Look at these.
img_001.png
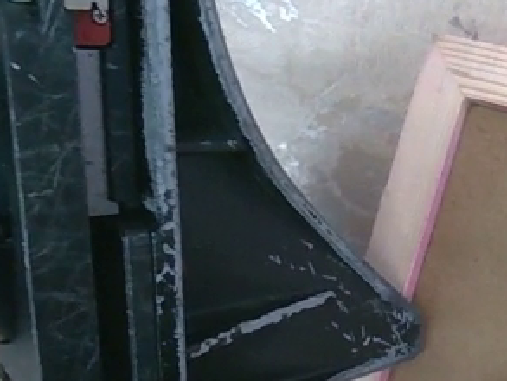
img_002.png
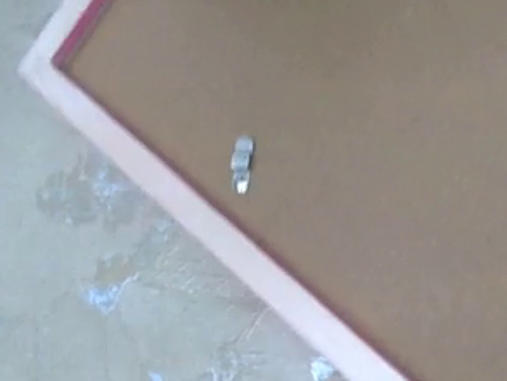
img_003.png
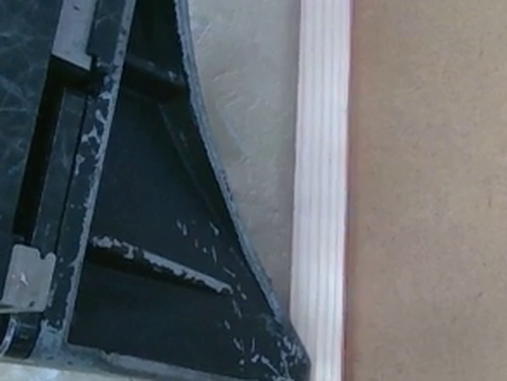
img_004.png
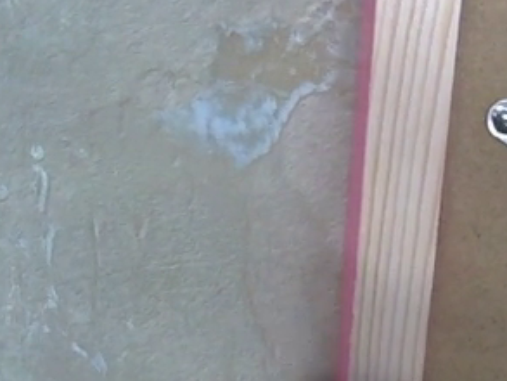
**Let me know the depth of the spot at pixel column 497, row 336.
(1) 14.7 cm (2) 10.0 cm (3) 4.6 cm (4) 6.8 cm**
1

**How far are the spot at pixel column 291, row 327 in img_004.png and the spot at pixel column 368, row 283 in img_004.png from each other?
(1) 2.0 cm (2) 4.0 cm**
1

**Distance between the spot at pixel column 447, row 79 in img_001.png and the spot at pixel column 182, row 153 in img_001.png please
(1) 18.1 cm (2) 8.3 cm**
2

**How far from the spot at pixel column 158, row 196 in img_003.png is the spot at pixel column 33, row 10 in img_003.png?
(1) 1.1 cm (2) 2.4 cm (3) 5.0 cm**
3

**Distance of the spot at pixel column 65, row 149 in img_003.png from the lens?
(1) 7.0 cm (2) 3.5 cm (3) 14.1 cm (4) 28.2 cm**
3

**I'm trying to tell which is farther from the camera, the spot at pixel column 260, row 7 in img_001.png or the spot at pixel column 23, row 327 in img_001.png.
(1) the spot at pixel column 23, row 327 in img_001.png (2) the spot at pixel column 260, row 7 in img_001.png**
2

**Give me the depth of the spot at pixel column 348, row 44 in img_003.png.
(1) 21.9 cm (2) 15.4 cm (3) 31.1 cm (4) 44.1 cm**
1

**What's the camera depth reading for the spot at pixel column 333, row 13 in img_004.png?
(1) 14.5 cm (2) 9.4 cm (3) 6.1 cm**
1

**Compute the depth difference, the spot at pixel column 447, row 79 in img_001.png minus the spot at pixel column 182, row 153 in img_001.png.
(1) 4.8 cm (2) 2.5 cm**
1

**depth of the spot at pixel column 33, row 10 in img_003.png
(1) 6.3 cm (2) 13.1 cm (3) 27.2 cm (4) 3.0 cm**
2

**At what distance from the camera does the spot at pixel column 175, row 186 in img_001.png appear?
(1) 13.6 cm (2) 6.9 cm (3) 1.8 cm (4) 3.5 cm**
1

